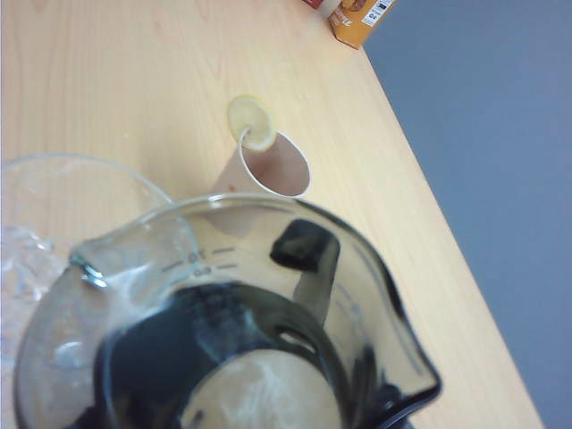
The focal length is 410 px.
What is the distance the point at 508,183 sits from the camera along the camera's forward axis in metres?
0.60

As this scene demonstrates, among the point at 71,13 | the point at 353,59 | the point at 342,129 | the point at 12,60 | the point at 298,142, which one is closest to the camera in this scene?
the point at 12,60

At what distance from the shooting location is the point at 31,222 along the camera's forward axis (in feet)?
0.99

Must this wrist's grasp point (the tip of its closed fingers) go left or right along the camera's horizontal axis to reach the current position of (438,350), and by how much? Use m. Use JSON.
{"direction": "right", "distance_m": 0.186}

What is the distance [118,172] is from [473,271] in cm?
52.7

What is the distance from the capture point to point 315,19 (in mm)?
797

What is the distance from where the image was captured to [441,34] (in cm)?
70.5

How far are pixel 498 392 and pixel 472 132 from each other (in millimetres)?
380

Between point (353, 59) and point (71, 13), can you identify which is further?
point (353, 59)

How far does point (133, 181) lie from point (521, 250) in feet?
1.70

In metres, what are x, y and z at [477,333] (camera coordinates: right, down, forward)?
(0.254, 0.164, 0.557)

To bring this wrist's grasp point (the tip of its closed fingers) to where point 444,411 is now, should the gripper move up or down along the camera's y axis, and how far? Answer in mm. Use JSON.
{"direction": "down", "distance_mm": 179}

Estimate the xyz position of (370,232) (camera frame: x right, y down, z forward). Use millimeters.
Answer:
(105, 26, 536)

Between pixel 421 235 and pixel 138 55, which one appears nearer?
pixel 138 55

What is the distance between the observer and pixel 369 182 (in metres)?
0.60

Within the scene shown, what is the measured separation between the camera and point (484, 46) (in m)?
0.64

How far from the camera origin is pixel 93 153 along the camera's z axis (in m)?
0.36

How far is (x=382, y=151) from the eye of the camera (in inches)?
26.45

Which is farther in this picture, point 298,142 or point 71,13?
point 298,142

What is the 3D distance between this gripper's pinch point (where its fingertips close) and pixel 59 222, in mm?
277

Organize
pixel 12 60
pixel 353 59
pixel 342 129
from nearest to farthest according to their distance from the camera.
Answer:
pixel 12 60, pixel 342 129, pixel 353 59

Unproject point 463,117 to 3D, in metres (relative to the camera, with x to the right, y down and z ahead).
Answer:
(0.280, -0.156, 0.664)

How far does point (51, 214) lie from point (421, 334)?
40.9 cm

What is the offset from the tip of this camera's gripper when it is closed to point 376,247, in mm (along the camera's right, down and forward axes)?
(120, 7, 431)

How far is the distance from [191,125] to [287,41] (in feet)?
1.04

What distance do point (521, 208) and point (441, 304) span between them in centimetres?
18.5

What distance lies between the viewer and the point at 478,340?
1.802 ft
